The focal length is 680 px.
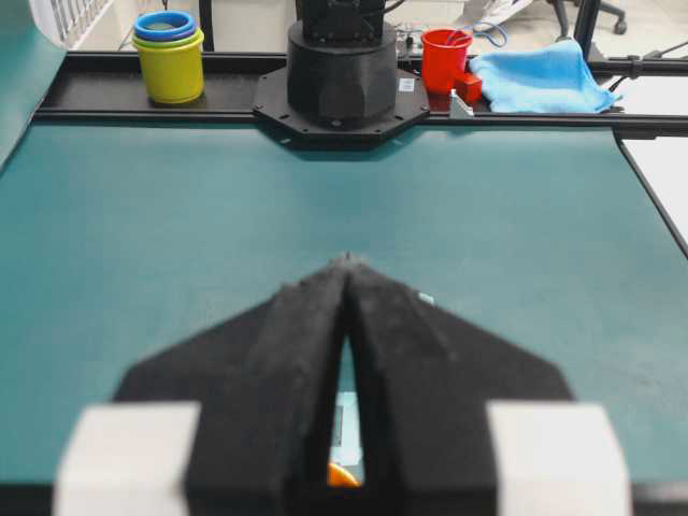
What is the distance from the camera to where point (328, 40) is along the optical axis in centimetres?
77.2

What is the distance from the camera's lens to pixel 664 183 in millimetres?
766

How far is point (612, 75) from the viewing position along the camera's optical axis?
1040mm

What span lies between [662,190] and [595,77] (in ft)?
1.158

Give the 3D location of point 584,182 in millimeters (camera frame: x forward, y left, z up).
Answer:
(760, -281, 79)

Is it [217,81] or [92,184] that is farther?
[217,81]

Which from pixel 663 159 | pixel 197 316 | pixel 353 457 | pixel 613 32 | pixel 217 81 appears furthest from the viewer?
pixel 613 32

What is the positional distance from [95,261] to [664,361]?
483 millimetres

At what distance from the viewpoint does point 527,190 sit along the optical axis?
29.13 inches

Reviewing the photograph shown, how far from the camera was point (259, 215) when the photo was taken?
686 mm

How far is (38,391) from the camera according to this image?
18.91 inches

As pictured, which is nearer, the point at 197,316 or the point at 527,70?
the point at 197,316

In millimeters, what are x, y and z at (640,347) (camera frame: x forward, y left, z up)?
(527, -238, -73)

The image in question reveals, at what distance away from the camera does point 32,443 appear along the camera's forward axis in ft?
1.448

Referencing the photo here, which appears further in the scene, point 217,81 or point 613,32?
point 613,32

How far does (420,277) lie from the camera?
602 millimetres

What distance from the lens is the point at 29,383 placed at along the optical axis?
1.601 feet

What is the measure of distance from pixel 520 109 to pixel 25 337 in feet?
2.191

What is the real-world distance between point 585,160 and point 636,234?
0.543ft

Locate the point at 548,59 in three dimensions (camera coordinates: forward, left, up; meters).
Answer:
(0.953, -0.303, 0.271)

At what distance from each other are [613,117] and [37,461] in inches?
30.68

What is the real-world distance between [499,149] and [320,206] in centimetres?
25.5

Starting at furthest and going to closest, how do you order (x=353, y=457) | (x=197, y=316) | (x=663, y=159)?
(x=663, y=159)
(x=197, y=316)
(x=353, y=457)
